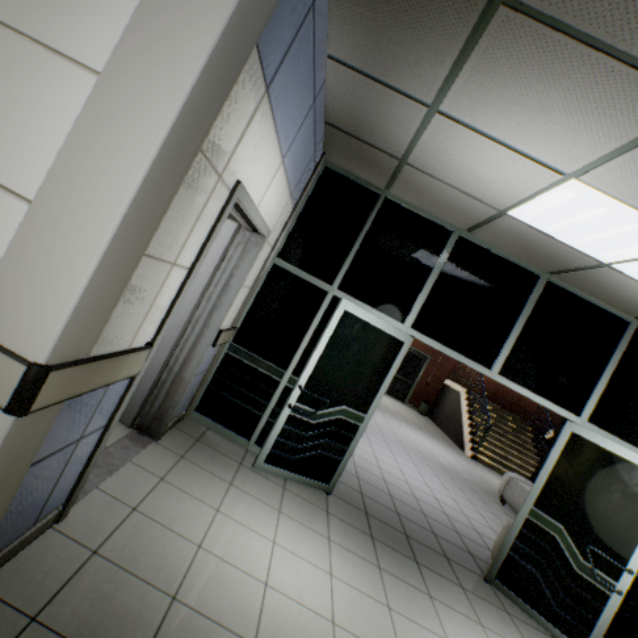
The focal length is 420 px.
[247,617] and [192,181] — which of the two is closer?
[192,181]

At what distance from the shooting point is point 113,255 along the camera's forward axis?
1438mm

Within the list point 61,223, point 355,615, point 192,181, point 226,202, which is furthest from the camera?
point 355,615

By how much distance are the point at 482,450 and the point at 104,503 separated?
41.1 feet

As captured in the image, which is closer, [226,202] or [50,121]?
[50,121]

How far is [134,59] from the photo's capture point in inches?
53.0

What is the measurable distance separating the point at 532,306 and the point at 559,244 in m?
1.04

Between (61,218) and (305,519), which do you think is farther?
(305,519)

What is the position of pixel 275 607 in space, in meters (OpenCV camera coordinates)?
(-0.28, 1.77, 2.68)

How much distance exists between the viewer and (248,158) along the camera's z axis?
233cm

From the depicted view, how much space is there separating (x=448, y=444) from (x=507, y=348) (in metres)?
9.42

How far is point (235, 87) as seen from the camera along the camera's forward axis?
1.72 metres

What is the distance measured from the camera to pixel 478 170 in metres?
3.26

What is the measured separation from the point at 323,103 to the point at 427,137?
0.90m

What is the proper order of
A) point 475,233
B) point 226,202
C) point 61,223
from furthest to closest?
1. point 475,233
2. point 226,202
3. point 61,223

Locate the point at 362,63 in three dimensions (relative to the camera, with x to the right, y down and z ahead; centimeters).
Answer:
(28, -166, 265)

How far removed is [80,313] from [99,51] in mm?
903

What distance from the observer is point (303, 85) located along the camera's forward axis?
2620 mm

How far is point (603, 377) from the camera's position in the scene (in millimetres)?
4760

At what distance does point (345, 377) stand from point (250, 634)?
2.53 m

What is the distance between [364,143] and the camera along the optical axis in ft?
12.4

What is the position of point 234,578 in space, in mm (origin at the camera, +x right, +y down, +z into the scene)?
(-542, 1632, 2723)

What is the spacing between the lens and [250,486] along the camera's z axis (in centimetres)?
397
